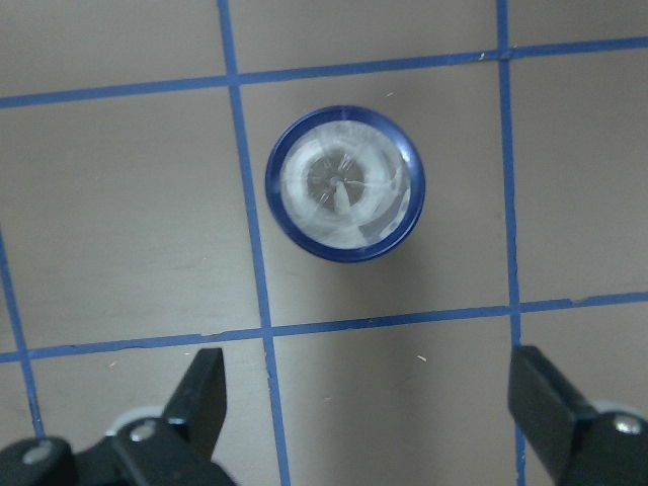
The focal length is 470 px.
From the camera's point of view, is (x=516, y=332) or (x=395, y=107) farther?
(x=516, y=332)

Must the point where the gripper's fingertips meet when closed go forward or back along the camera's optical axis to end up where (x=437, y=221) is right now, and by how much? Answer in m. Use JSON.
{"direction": "forward", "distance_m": 0.293}

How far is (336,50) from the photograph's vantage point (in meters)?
0.43

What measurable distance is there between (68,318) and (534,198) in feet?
1.52

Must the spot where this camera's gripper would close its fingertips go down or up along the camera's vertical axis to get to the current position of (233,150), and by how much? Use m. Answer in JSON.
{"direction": "up", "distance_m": 0.123}

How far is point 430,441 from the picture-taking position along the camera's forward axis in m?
0.49

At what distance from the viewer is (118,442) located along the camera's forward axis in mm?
95

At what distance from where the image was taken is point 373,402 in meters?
0.48

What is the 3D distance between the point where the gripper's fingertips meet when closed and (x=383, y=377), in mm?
333

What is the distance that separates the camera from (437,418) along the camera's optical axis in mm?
483

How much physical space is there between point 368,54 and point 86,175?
0.28 metres

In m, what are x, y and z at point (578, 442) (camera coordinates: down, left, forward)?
(0.044, -0.054, 0.104)

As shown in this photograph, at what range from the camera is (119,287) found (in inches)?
17.88

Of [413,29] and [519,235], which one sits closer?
[413,29]

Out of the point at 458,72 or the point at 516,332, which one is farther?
the point at 516,332

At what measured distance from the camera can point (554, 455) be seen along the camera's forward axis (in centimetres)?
11.3

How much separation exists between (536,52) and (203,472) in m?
0.46

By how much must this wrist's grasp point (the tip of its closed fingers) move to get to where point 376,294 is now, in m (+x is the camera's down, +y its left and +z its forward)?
(0.013, -0.031, 0.302)

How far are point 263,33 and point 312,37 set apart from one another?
0.04 metres

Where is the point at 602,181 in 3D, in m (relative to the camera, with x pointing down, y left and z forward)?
(-0.057, -0.258, 0.450)

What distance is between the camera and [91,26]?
41.8 cm

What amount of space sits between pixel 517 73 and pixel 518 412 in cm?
37.7

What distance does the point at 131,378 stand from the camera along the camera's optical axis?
0.47 meters

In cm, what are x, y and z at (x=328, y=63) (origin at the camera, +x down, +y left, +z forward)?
(-16.1, 0.3, 42.7)

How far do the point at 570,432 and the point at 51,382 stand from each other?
50.0cm
